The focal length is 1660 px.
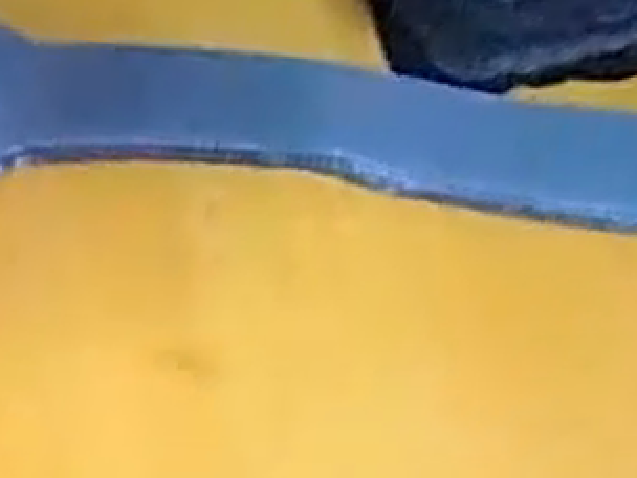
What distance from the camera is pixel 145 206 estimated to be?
27.9 centimetres

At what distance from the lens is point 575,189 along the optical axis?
284 millimetres

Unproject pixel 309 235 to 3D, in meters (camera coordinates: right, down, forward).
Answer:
(-0.002, 0.000, 0.279)

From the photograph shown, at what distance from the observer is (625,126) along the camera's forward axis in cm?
28.6

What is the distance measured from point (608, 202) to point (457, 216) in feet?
0.083

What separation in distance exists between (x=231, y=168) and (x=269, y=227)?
12 mm

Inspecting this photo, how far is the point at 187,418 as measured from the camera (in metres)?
0.262

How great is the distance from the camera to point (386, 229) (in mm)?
282

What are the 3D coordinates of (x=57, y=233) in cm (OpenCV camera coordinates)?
(-4.4, -0.1, 27.6)

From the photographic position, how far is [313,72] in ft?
0.917

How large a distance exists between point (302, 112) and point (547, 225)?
46 millimetres

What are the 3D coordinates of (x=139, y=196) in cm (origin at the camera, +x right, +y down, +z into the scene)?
(-3.0, -0.7, 28.0)

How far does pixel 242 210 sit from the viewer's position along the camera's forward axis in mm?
280

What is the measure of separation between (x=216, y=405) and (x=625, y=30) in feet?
0.313

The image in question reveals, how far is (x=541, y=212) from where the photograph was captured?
284mm

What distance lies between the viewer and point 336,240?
0.916 feet

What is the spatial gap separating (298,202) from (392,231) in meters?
0.017

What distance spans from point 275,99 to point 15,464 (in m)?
0.074
